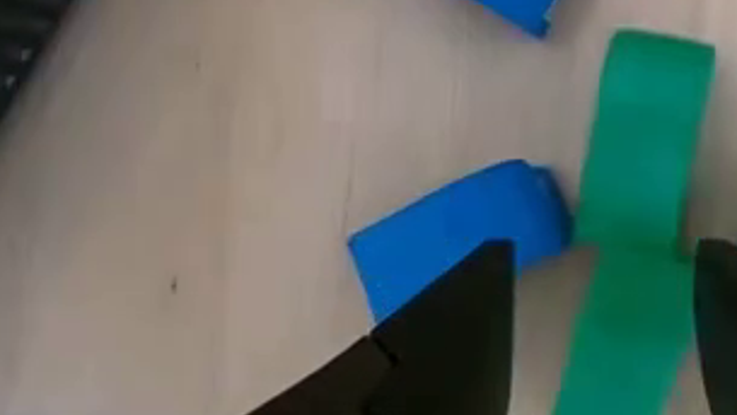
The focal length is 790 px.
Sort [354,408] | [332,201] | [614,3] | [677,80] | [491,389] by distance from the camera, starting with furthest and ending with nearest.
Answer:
[332,201] → [614,3] → [677,80] → [491,389] → [354,408]

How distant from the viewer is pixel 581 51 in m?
0.146

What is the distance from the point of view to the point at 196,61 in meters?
0.178

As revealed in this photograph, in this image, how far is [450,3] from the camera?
0.156 meters

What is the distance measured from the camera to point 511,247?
103mm

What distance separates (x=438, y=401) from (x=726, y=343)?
0.042m

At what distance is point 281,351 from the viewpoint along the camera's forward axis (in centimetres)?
17.0

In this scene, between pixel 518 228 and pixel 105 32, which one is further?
pixel 105 32

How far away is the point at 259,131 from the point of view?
0.564ft

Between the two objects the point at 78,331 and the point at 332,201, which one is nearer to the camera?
the point at 332,201

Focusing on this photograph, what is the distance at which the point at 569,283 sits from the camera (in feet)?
0.482

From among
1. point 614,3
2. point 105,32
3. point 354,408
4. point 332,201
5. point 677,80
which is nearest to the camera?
point 354,408

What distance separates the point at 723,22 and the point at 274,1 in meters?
0.093

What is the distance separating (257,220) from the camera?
0.564 feet

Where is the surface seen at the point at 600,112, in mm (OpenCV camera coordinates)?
(38, -16, 124)

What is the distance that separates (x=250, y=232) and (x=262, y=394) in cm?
3.3

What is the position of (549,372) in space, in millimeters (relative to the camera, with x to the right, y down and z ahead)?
(35, 32, 149)

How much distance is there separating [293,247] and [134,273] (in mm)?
38

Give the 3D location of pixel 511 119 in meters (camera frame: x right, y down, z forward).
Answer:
(0.028, -0.017, 0.151)

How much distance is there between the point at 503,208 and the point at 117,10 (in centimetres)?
10.5

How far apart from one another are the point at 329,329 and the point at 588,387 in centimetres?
5.7

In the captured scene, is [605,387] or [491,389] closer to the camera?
[491,389]

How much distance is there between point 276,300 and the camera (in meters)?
0.170
